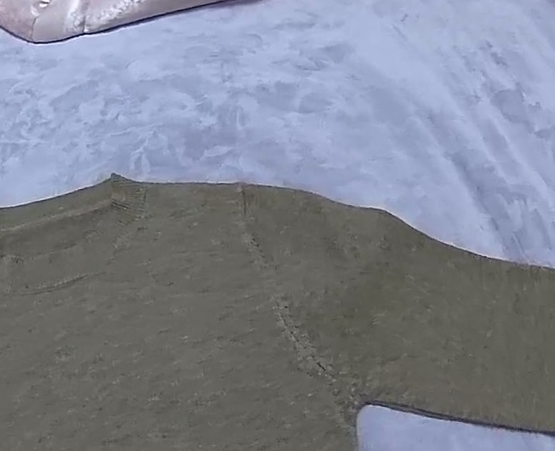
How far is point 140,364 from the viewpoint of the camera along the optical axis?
0.354 meters

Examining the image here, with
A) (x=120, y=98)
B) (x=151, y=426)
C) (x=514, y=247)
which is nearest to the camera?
(x=151, y=426)

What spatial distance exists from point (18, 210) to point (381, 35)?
1.317 ft

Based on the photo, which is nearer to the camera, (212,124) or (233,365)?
(233,365)

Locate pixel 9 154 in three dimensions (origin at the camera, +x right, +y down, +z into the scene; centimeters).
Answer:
(-25.3, -8.1, 46.2)

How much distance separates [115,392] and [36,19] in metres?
0.457

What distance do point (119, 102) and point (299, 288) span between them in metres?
0.256

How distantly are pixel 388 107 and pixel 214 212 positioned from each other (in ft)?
0.632

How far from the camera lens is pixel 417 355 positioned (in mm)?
358

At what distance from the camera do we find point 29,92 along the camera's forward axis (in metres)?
0.511

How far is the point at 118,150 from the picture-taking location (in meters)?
0.453

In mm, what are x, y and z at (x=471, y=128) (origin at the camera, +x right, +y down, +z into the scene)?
(178, -97, 460)

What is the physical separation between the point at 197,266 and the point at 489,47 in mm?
403

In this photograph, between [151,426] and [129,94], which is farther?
[129,94]

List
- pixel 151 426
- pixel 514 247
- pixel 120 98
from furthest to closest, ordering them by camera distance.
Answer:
1. pixel 120 98
2. pixel 514 247
3. pixel 151 426

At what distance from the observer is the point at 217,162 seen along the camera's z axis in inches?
17.39

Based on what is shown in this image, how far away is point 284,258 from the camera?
1.288ft

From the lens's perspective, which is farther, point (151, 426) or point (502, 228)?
point (502, 228)

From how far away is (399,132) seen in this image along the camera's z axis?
18.09 inches

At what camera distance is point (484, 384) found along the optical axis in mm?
346

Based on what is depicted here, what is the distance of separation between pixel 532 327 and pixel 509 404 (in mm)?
65

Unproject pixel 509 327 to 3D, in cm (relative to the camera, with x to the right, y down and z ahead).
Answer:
(17.8, 6.7, 36.8)

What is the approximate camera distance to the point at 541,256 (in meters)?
0.395
